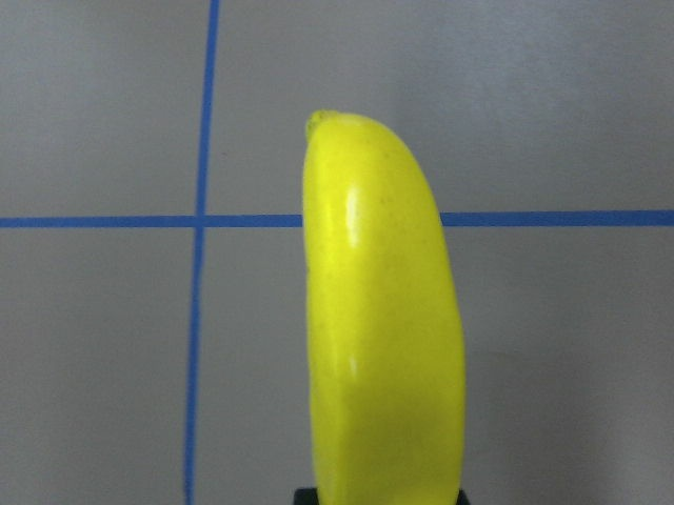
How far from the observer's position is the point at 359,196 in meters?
0.12

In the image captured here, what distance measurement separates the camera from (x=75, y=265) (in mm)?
450

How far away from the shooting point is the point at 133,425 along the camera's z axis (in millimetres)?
412

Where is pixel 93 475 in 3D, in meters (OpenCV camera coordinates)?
(-0.212, 0.195, 0.420)

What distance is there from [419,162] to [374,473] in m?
0.27

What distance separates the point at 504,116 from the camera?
0.34 m

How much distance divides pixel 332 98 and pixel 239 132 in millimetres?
84

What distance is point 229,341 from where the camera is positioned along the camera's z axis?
0.39 metres

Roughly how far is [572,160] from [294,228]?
204 millimetres

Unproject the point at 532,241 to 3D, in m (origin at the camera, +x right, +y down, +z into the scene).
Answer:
(0.131, -0.006, 0.326)

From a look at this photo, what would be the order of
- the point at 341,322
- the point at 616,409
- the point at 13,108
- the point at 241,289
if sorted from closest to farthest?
the point at 341,322 < the point at 616,409 < the point at 241,289 < the point at 13,108

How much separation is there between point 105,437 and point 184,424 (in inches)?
3.23

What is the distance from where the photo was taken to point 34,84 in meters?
0.49

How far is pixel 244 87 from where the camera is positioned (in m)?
0.41

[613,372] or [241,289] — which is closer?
[613,372]

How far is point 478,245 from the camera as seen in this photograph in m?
0.34

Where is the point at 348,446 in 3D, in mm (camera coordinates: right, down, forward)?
(2, 45, 113)

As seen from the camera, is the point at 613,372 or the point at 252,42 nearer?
the point at 613,372

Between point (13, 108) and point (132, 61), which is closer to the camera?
point (132, 61)

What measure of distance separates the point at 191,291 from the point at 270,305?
7.4 cm

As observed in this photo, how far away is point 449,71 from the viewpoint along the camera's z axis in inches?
14.02

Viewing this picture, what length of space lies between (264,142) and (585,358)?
283mm

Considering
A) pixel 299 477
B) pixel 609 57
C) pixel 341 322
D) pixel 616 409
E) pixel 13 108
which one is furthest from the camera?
pixel 13 108
